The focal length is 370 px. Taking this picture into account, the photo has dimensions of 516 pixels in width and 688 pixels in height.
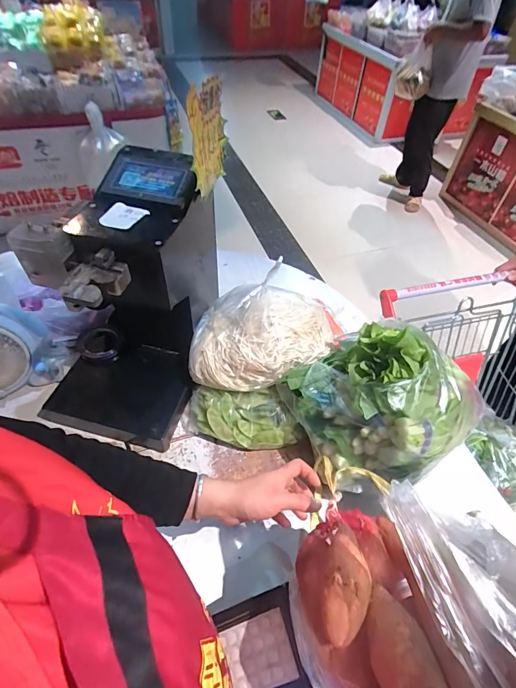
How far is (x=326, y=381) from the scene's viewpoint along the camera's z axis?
2.143 ft

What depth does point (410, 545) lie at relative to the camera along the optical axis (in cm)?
31.4

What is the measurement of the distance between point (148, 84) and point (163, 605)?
2.422 metres

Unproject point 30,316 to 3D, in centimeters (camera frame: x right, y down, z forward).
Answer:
(-42.7, -5.2, 69.3)

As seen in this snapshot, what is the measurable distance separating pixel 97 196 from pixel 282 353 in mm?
402

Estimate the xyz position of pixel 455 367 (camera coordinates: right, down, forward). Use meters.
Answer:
(0.341, 0.041, 0.636)

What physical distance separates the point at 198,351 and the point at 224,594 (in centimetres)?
40.4

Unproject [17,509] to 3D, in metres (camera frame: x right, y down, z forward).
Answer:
(-0.144, 0.099, 0.221)

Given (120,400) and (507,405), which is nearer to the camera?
(120,400)

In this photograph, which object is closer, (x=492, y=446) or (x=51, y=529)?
(x=51, y=529)

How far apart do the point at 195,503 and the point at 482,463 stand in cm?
79.1

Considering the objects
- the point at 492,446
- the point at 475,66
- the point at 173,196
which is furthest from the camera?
the point at 475,66

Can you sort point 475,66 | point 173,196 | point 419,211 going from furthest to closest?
point 419,211 → point 475,66 → point 173,196

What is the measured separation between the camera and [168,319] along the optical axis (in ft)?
2.569

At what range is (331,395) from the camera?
0.626 m

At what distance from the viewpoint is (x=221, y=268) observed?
3.602ft

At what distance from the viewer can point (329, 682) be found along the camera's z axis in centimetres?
34.8

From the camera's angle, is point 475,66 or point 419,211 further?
point 419,211

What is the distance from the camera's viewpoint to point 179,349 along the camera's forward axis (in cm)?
80.0

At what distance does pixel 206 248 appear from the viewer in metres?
0.679

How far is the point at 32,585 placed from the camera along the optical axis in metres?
0.205

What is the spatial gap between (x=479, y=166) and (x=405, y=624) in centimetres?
273.9

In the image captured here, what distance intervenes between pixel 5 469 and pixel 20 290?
0.751m
